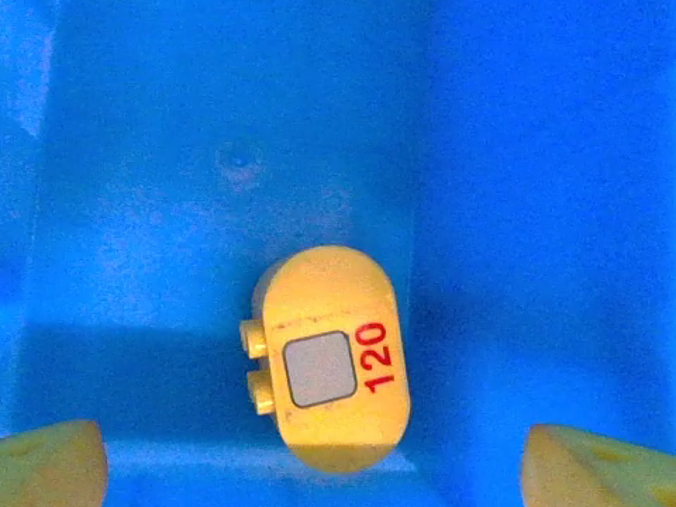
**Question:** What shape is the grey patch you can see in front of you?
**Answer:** It is a square with rounded corners.

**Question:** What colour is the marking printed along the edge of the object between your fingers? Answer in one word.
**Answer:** Red

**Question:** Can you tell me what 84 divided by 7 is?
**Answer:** 84 divided by 7 is 12.

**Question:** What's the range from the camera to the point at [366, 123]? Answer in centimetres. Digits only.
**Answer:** 18.9

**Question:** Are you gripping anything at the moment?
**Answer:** No, my fingers are open and not touching anything.

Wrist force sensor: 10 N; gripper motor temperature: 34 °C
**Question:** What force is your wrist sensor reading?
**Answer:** My wrist force sensor reads 10 N.

